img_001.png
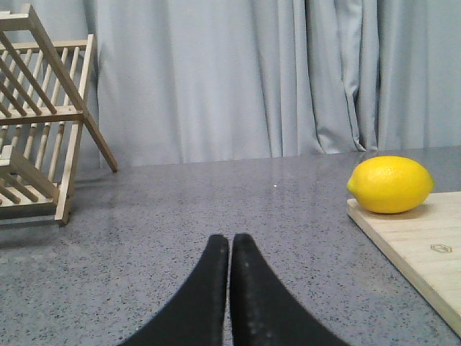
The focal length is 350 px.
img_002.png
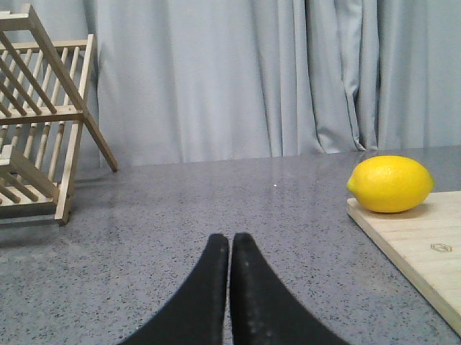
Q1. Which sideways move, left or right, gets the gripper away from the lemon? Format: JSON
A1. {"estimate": "left"}

